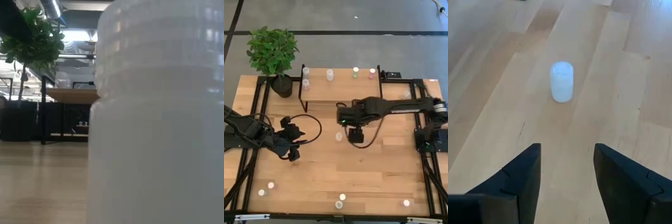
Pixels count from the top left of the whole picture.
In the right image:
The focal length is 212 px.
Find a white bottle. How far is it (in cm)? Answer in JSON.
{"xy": [560, 81], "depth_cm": 29.2}
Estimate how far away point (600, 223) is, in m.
0.256
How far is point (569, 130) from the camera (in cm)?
31.4
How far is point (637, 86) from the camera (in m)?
0.341
